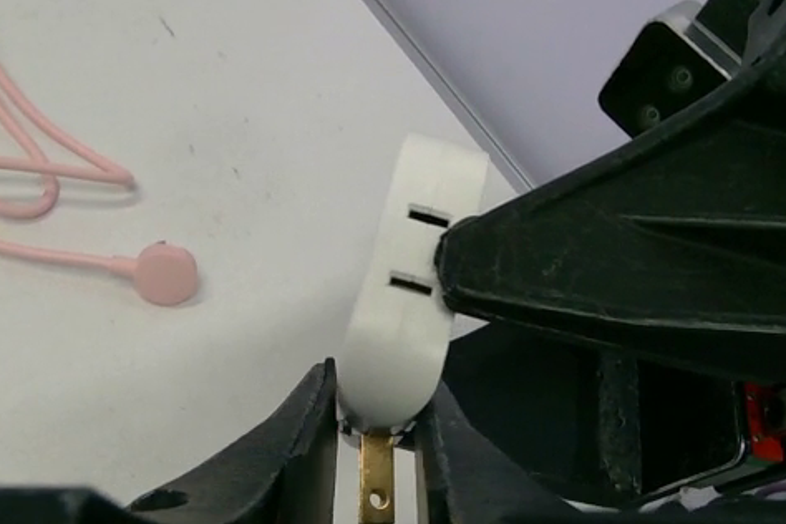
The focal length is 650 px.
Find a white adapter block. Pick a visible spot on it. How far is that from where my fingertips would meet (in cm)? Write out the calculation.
Where the fingertips would meet: pixel (381, 383), depth ≈ 14.9 cm
White adapter block: pixel (388, 363), depth ≈ 11.2 cm
Ahead = object depth - fingertip depth = 11.2 - 14.9 = -3.7 cm
Right of the fingertips ≈ 0.3 cm
Down from the fingertips ≈ -0.8 cm
Distance = √(ahead² + right² + down²) = √((-3.7)² + 0.3² + (-0.8)²) = 3.8 cm
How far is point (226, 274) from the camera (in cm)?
44.4
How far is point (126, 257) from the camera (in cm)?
41.6
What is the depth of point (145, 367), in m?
0.384
